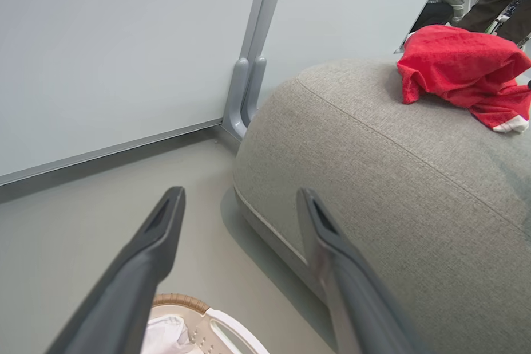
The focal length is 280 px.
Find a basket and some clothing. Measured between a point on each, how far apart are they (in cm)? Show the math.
Basket: at (213, 326), depth ~ 31.1 cm
Clothing: at (462, 65), depth ~ 31.3 cm
Gap across the image ~ 41.5 cm
Depth gap = 31.3 - 31.1 = 0.2 cm
Straight-line distance = sqrt(gap across the image**2 + depth gap**2) = sqrt(41.5**2 + 0.2**2) = 41.5 cm
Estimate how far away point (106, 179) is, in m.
0.591
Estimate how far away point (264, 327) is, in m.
0.451
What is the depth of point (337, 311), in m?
0.073
